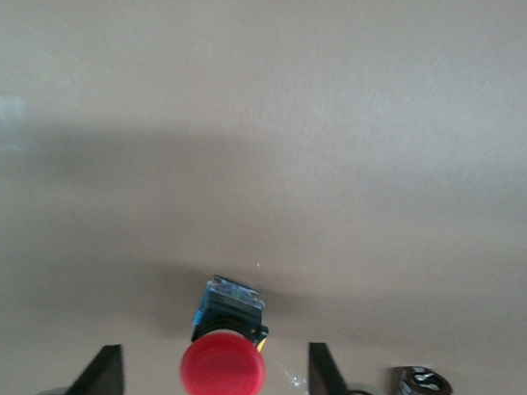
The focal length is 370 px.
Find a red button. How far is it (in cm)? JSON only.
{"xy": [223, 366], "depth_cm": 16.7}
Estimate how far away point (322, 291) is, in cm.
24.1
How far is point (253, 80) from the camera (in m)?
0.212
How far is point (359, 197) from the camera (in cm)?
22.7
